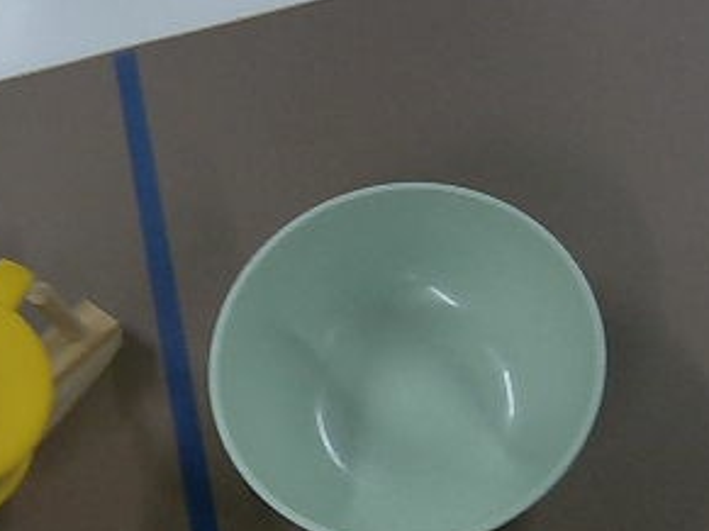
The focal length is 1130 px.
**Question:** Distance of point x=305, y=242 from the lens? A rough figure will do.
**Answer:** approximately 39 cm

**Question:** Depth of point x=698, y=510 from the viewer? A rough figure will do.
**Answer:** approximately 37 cm

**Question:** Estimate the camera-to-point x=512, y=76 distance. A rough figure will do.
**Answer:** approximately 45 cm

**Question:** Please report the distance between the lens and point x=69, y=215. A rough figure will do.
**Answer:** approximately 44 cm

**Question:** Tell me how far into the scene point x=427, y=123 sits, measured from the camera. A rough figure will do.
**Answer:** approximately 44 cm

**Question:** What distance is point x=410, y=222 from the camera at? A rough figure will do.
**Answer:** approximately 39 cm

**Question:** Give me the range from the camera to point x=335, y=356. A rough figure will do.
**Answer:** approximately 40 cm

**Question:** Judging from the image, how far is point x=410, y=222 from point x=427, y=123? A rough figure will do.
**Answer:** approximately 7 cm

